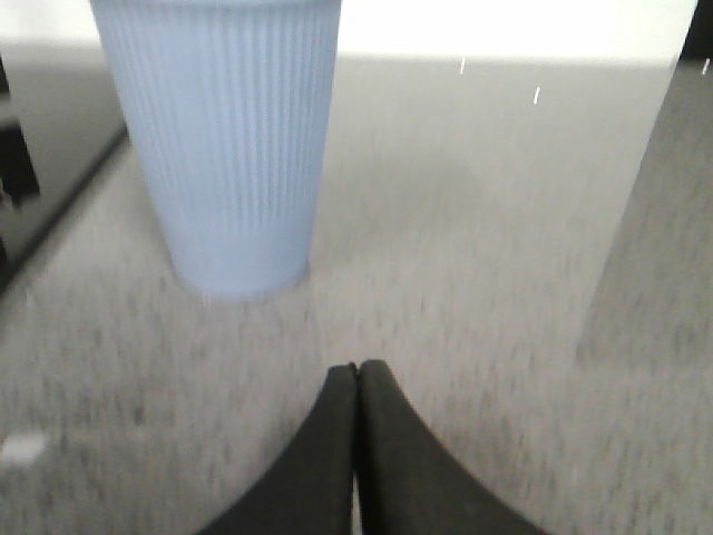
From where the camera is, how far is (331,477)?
0.072m

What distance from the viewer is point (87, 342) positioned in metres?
0.194

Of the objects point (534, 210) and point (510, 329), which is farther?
point (534, 210)

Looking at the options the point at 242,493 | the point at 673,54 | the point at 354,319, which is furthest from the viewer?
the point at 673,54

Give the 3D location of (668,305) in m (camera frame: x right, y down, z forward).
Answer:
(0.135, 0.022, 0.237)

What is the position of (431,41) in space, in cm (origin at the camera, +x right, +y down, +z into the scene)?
(7.4, -19.9, 51.7)

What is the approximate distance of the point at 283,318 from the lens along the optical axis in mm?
212

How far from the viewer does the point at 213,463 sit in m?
0.158

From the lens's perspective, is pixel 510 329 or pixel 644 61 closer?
pixel 510 329

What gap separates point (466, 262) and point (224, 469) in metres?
0.143

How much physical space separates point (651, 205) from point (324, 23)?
23.7 centimetres

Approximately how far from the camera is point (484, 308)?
225mm

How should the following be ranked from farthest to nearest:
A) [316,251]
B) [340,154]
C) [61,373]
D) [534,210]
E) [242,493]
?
[340,154]
[534,210]
[316,251]
[61,373]
[242,493]

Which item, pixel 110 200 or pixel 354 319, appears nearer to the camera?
pixel 354 319

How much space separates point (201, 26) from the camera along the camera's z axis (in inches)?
5.90

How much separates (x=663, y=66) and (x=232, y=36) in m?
0.547

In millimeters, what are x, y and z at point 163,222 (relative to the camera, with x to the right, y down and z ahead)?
(-72, -12, 210)

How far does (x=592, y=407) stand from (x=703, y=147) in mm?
303

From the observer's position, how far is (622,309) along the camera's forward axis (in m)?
0.232

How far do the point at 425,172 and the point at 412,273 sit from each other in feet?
0.360

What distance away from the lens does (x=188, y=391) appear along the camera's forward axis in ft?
0.585

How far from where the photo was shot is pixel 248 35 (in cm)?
15.4

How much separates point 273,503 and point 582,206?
0.936ft
